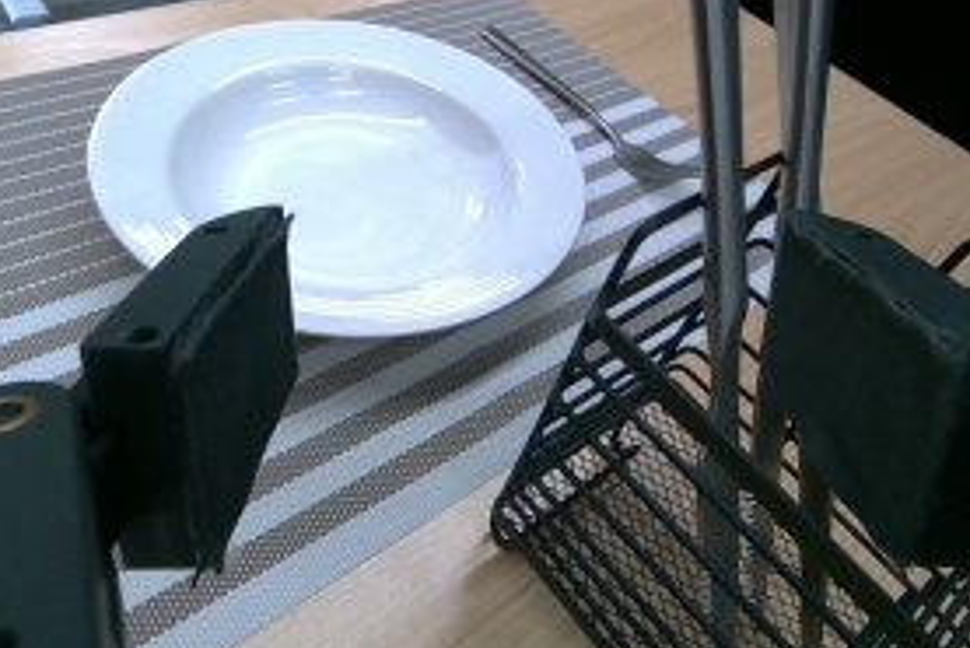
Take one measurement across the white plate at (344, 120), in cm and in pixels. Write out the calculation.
Real span ~ 20.4 cm
Opposite edges: (89, 178), (583, 178)
Span in pixels = 583 - 89 = 494 px
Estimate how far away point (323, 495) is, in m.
0.259
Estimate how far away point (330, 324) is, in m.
0.264
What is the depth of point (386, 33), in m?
0.403
